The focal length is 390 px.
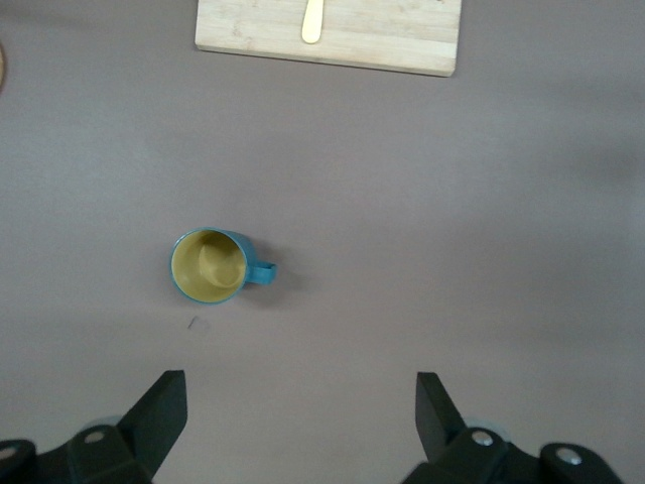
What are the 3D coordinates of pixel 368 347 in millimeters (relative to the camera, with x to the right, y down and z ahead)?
(56, 133, 515)

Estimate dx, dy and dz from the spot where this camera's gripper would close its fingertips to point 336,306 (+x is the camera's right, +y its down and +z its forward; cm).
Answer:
(2.4, 1.6, 34.9)

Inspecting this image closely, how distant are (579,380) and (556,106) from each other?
0.37m

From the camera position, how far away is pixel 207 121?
0.50 meters

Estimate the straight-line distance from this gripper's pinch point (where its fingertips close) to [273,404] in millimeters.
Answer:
383

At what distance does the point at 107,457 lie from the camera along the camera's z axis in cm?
9.6

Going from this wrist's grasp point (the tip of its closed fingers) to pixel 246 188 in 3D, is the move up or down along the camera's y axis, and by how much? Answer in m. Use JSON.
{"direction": "up", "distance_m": 0.138}

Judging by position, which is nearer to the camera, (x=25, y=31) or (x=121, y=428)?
(x=121, y=428)

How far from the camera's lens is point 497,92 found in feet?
1.68

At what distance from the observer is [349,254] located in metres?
0.51

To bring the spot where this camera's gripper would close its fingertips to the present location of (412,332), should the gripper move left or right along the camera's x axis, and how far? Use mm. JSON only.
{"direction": "right", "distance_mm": 125}

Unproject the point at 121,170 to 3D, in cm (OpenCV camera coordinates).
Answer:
(-26.3, -9.7, 50.1)

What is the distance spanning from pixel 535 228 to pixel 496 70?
0.22m

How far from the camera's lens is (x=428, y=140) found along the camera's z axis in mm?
512

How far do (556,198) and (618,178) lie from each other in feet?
0.29

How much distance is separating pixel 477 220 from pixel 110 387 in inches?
20.88

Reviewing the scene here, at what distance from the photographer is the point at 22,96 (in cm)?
49.4

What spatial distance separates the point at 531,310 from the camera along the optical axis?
1.708ft

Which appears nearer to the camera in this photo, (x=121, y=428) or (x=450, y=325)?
(x=121, y=428)

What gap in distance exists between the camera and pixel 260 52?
49.1 cm

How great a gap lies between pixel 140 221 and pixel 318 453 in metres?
0.38

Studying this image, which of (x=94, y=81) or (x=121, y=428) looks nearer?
(x=121, y=428)

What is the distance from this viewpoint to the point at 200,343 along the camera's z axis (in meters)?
0.51

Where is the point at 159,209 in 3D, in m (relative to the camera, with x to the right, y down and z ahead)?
(-0.214, -0.048, 0.503)

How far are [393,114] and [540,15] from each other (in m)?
0.24
